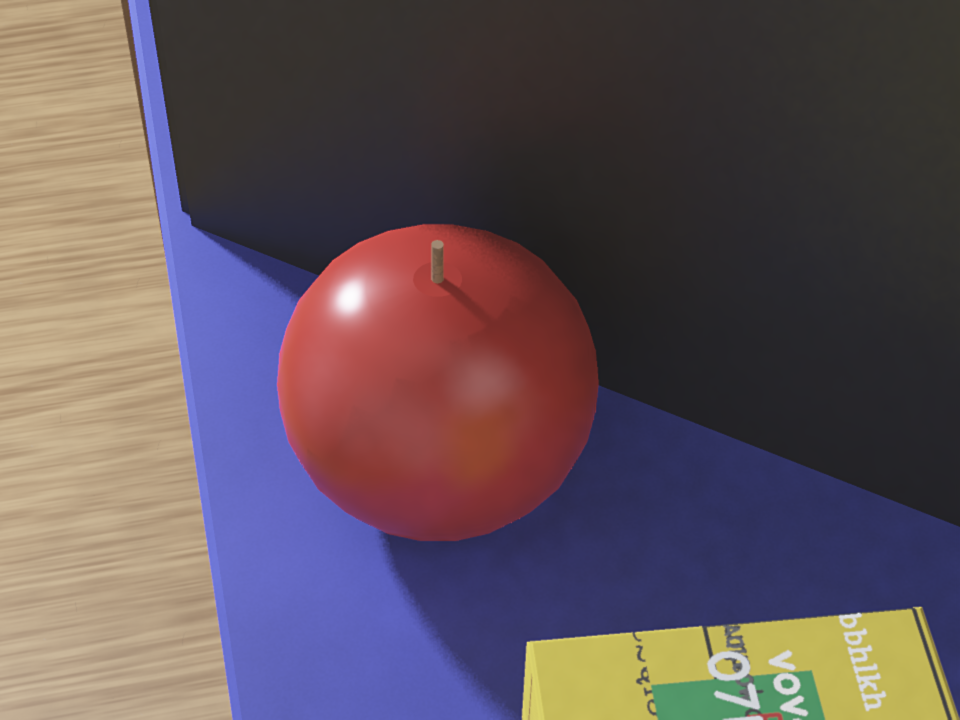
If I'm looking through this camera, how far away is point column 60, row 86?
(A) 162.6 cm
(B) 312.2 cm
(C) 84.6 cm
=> A
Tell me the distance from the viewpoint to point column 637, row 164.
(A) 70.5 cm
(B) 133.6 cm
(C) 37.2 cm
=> C
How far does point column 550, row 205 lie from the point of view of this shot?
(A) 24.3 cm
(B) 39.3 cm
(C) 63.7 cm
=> B
